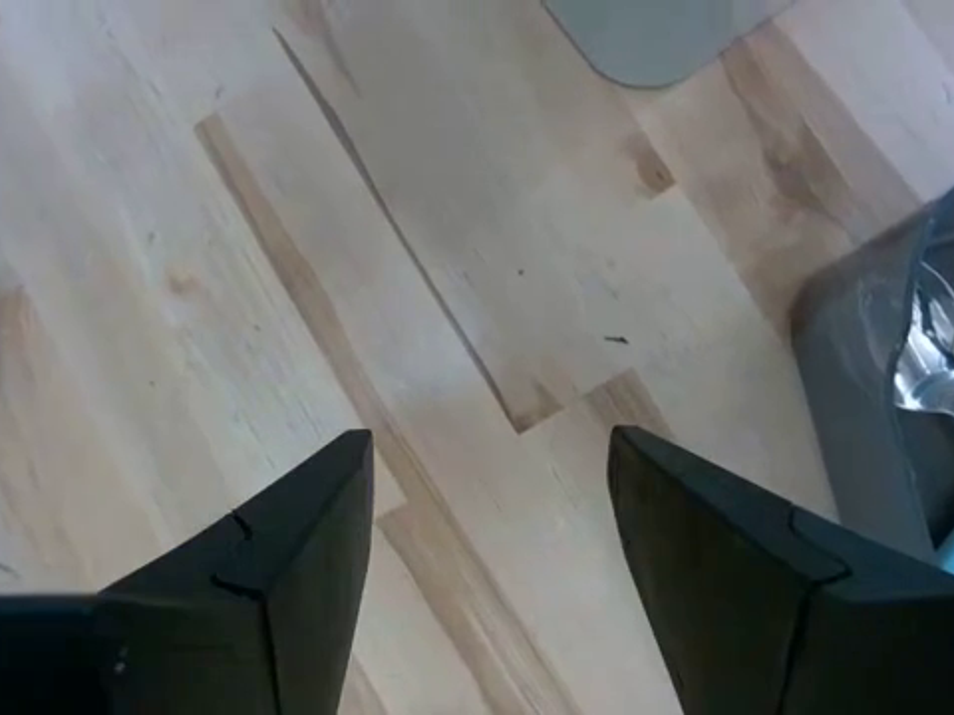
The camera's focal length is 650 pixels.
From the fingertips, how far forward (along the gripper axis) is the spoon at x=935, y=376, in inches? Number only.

2.9

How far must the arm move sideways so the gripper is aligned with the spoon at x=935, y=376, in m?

right by 0.130

